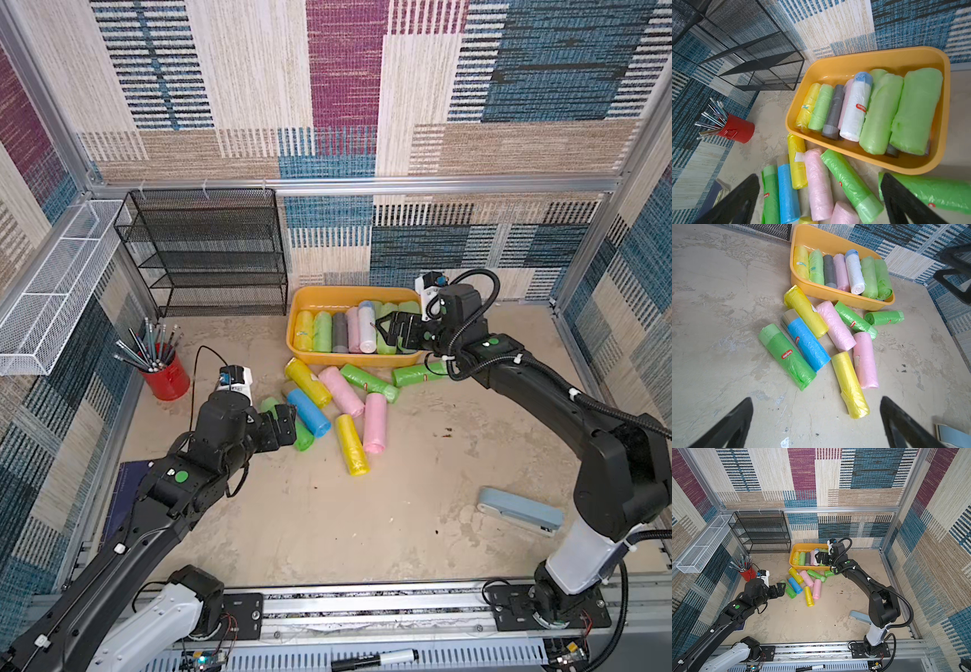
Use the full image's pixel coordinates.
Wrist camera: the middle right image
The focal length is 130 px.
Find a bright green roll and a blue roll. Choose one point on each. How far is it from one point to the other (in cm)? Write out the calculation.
Bright green roll: pixel (786, 356), depth ≈ 26.5 cm
Blue roll: pixel (808, 346), depth ≈ 28.8 cm
Gap across the image ≈ 4.7 cm
Depth gap = 28.8 - 26.5 = 2.3 cm
Straight-line distance = sqrt(gap across the image^2 + depth gap^2) = sqrt(4.7^2 + 2.3^2) = 5.2 cm
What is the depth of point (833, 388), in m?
0.310
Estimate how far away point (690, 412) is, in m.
0.214
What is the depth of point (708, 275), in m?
0.314
